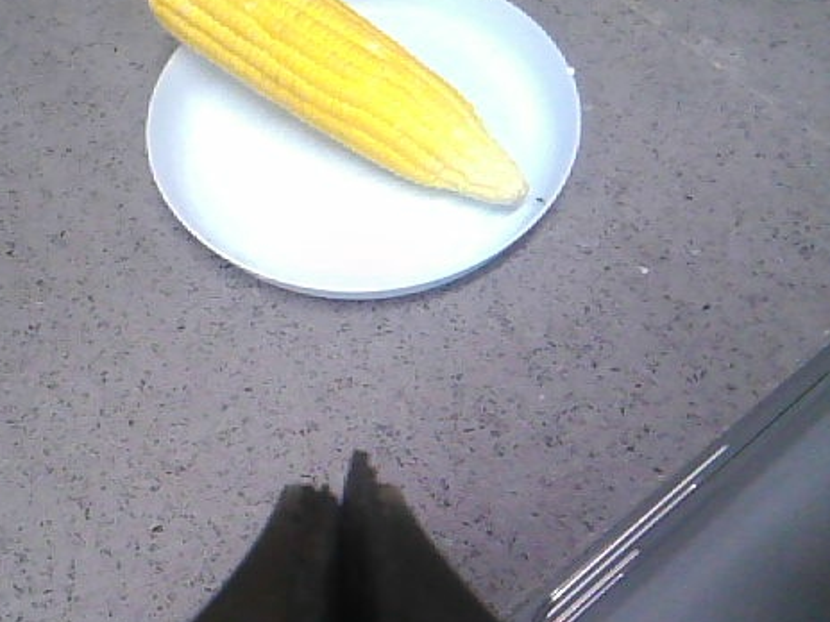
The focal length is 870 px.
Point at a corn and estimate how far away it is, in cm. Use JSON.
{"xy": [269, 25], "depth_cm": 35.2}
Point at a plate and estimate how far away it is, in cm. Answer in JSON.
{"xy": [313, 218], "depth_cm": 36.6}
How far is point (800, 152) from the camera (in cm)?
37.3
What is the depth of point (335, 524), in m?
0.111
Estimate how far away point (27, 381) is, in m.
0.340
